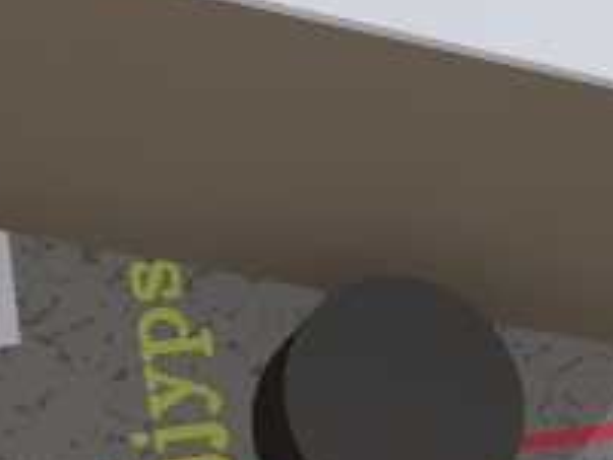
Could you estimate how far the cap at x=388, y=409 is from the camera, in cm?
20.2 cm
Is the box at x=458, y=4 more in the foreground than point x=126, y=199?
yes
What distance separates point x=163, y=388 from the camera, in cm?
22.0 cm
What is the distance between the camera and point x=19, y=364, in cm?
21.4 cm
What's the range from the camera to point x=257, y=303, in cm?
23.2 cm
